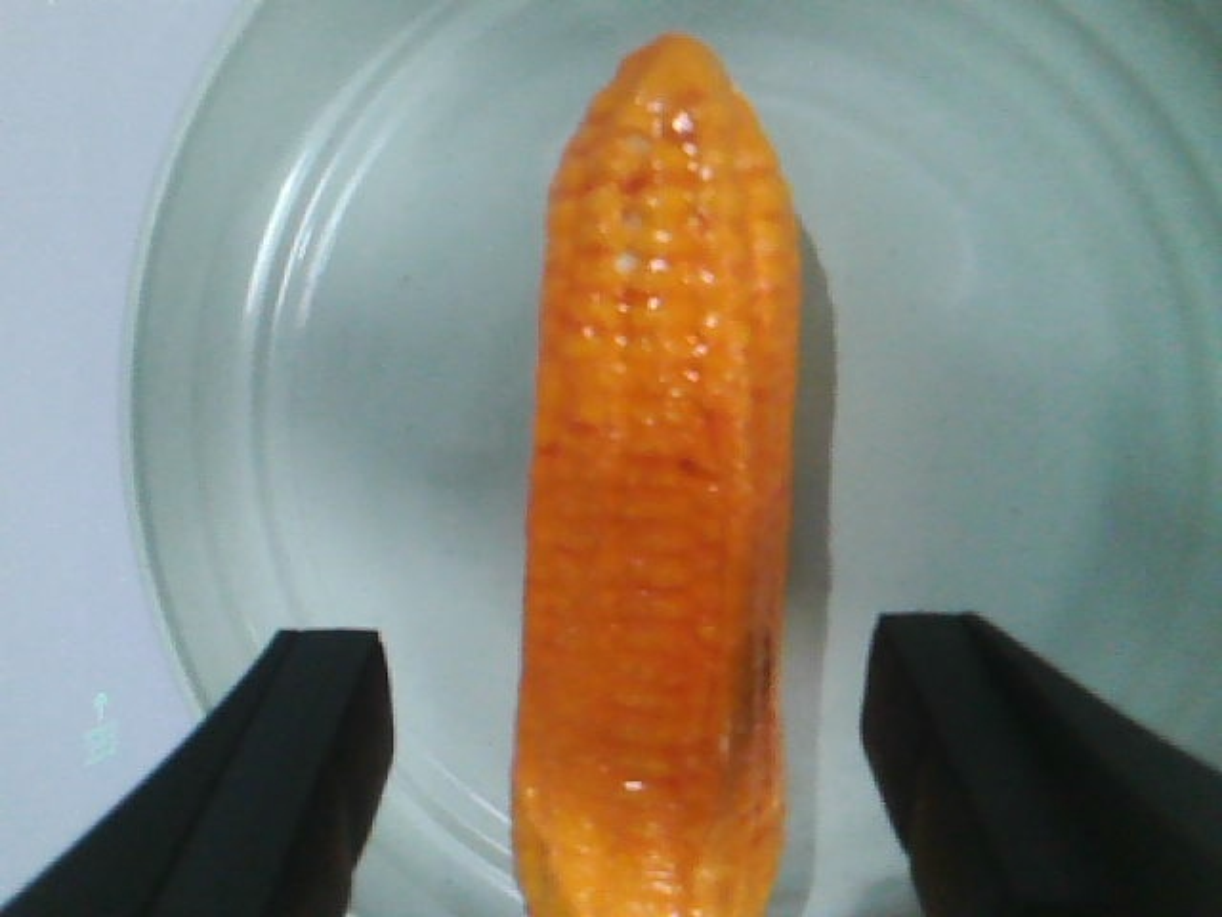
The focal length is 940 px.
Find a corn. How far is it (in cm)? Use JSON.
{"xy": [646, 759], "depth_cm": 12.8}
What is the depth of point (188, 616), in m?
0.180
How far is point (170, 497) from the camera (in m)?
0.179
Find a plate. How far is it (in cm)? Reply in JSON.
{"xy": [1003, 170], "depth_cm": 13.8}
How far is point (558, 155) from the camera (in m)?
0.163
